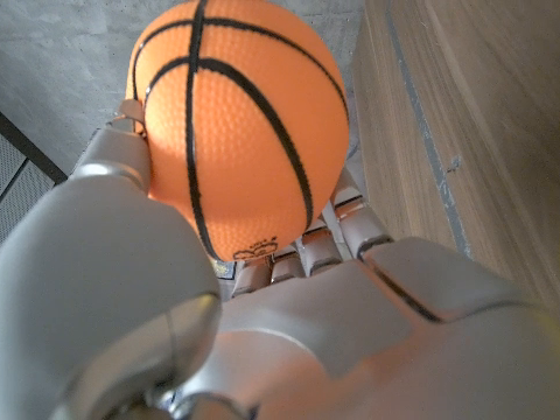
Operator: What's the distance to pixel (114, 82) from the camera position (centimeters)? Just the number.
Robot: 91.8
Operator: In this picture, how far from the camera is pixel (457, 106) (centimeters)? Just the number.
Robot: 32.2
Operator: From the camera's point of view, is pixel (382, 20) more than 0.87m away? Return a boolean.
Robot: false
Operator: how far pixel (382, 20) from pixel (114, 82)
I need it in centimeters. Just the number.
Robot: 90.1
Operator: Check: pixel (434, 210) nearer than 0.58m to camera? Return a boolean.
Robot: true
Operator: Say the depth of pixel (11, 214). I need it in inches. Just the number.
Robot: 42.2
